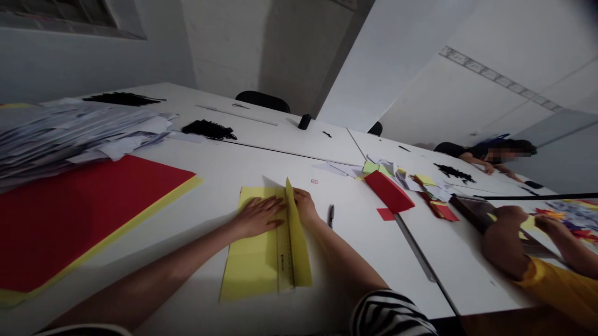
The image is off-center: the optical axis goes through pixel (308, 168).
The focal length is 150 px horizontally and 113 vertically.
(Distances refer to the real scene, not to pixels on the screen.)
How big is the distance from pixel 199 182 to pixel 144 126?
9.30 inches

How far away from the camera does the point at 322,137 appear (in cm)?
88.4

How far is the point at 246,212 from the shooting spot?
35.3 cm

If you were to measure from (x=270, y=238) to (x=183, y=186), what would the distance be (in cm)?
27.7

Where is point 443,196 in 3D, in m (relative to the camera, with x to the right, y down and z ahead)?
(0.634, 0.177, 0.693)

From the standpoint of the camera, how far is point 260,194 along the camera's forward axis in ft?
1.394

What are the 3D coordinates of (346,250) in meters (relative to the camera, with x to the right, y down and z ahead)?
(0.078, 0.226, 0.304)

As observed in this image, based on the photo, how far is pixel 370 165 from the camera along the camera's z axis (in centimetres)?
76.5

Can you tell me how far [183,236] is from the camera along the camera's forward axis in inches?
10.75

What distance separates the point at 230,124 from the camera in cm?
65.5

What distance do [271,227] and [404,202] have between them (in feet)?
1.626

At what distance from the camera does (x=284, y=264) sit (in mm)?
310

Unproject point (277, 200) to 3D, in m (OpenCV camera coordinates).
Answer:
(-0.087, 0.123, 0.416)

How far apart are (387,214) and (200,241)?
539 millimetres

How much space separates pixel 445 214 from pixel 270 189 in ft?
2.413

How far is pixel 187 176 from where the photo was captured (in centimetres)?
40.6

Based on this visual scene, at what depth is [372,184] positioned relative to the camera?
0.617m

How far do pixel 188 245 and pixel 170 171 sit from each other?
0.903ft
